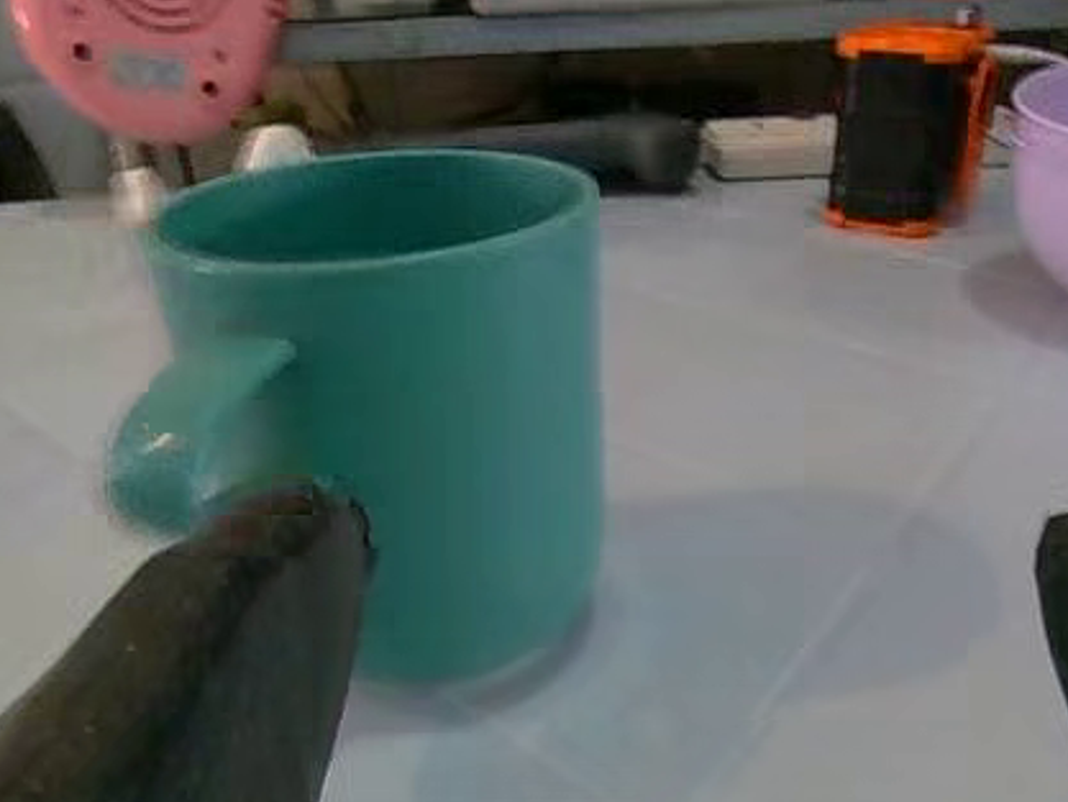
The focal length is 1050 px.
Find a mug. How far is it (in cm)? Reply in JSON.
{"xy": [413, 401], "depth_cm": 17.1}
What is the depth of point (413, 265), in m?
0.158
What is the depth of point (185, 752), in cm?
6.2
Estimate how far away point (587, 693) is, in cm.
21.5
